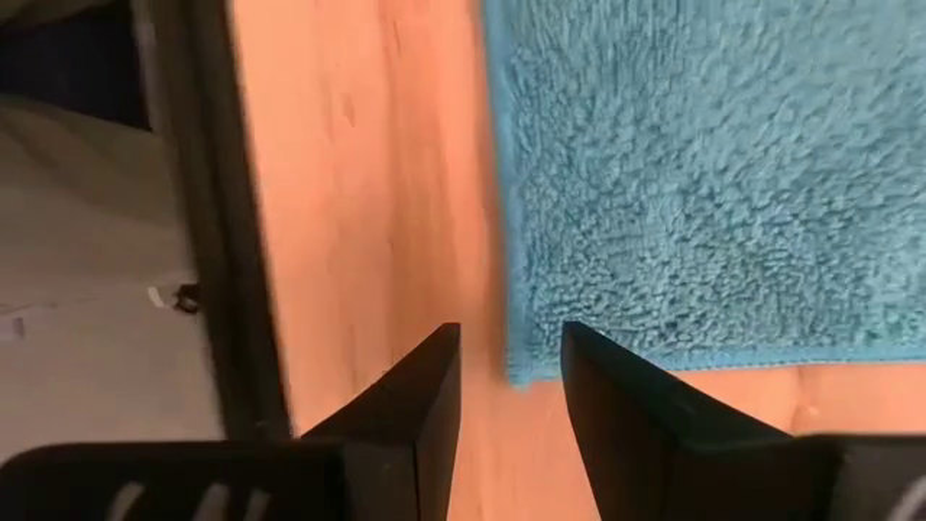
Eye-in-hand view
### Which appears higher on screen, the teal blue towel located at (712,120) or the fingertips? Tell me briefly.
The teal blue towel located at (712,120) is higher in the image.

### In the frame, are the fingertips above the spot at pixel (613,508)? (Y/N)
Y.

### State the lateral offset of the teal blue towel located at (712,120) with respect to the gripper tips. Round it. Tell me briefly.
5 cm right, more or less.

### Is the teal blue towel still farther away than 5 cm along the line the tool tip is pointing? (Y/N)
N

